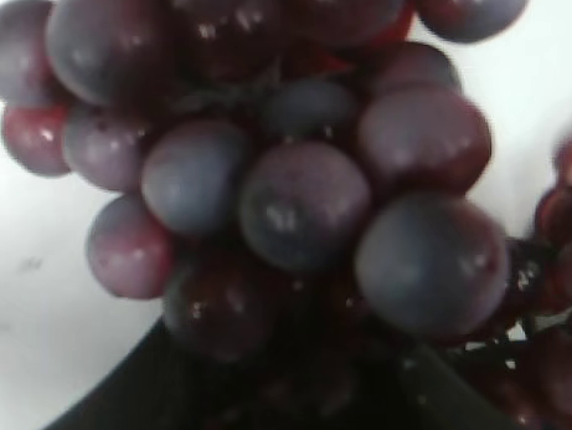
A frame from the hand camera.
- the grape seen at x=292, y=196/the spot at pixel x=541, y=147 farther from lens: the spot at pixel x=541, y=147
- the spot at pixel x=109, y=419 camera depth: 7.7 centimetres
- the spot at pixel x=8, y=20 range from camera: 9.3 centimetres
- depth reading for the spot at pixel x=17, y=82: 9.4 centimetres
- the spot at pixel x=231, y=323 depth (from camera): 8.7 centimetres
